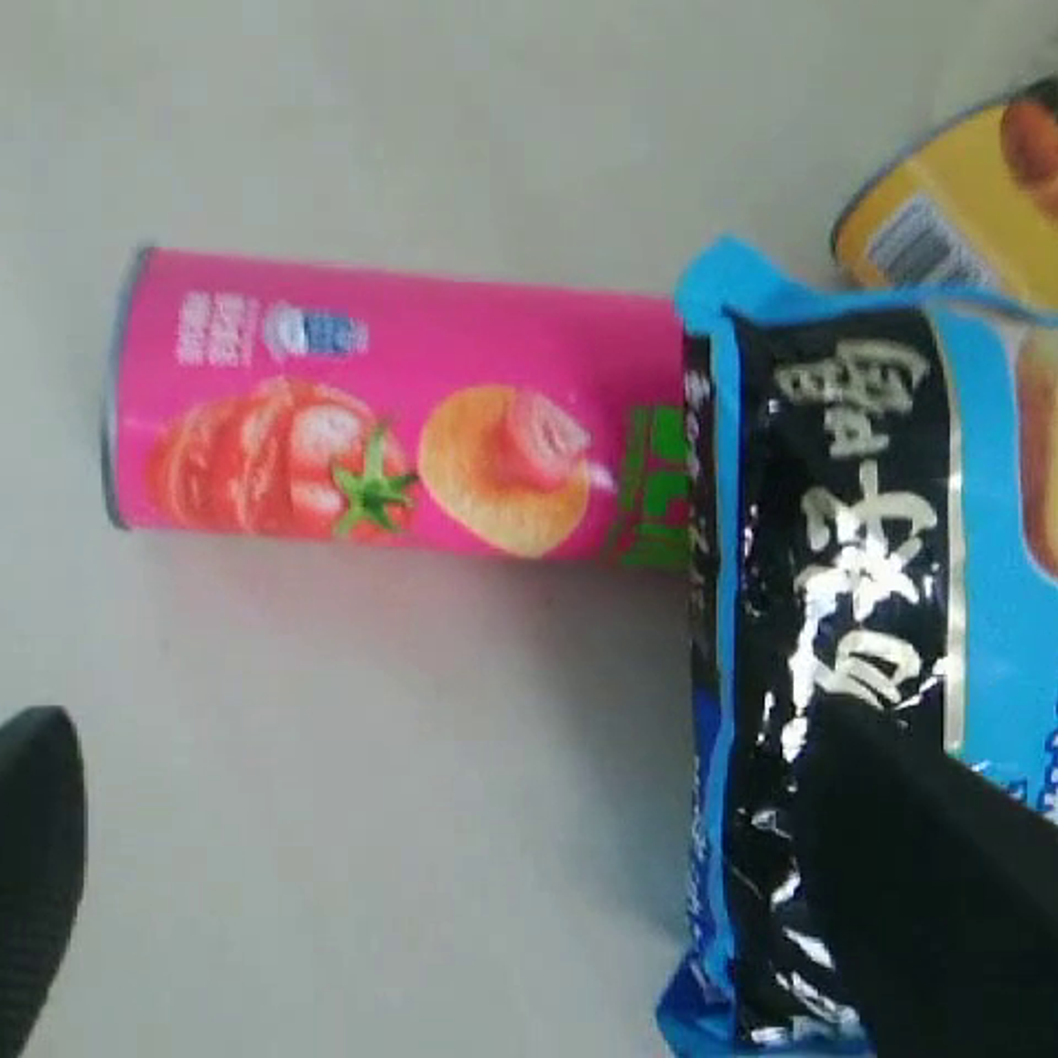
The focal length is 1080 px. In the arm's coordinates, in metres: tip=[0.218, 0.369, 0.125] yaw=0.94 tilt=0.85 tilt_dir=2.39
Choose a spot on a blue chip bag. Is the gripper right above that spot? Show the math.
Blue chip bag: pixel (915, 662)
Going straight down, the gripper lands at: (350, 909)
Error right in the picture ≈ 0.095 m
Error up in the picture ≈ 0.036 m
Picture right, in the arm's axes = (cos(yaw), sin(yaw)) = (cos(0.94), sin(0.94)) = (0.590, 0.808)
Picture up, in the arm's axes = (-sin(yaw), cos(yaw)) = (-0.808, 0.590)
Move = error right × picture right + error up × picture up = 0.095 × (0.590, 0.808) + 0.036 × (-0.808, 0.590) = (0.027, 0.098) m
New position = tip + move = (0.218, 0.369) + (0.027, 0.098) = (0.245, 0.467) m
Length of the move = √(0.027² + 0.098²) = 0.102 m
Lined up (within 0.02 m)? 0.102 ≥ 0.02, so no
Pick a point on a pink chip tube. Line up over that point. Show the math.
Pink chip tube: pixel (389, 430)
Going straight down, the gripper lands at: (350, 909)
Error right in the picture ≈ -0.001 m
Error up in the picture ≈ 0.086 m
Picture right, in the arm's axes = (cos(yaw), sin(yaw)) = (cos(0.94), sin(0.94)) = (0.590, 0.808)
Picture up, in the arm's axes = (-sin(yaw), cos(yaw)) = (-0.808, 0.590)
Move = error right × picture right + error up × picture up = -0.001 × (0.590, 0.808) + 0.086 × (-0.808, 0.590) = (-0.070, 0.050) m
New position = tip + move = (0.218, 0.369) + (-0.070, 0.050) = (0.148, 0.419) m
Length of the move = √((-0.070)² + 0.050²) = 0.086 m
Already lined up (within 0.02 m)? 0.086 ≥ 0.02, so no
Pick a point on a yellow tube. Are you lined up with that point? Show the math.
Yellow tube: pixel (1019, 190)
Going straight down, the gripper lands at: (350, 909)
Error right in the picture ≈ 0.158 m
Error up in the picture ≈ 0.170 m
Picture right, in the arm's axes = (cos(yaw), sin(yaw)) = (cos(0.94), sin(0.94)) = (0.590, 0.808)
Picture up, in the arm's axes = (-sin(yaw), cos(yaw)) = (-0.808, 0.590)
Move = error right × picture right + error up × picture up = 0.158 × (0.590, 0.808) + 0.170 × (-0.808, 0.590) = (-0.044, 0.228) m
New position = tip + move = (0.218, 0.369) + (-0.044, 0.228) = (0.174, 0.597) m
Length of the move = √((-0.044)² + 0.228²) = 0.232 m
Lined up (within 0.02 m)? 0.232 ≥ 0.02, so no
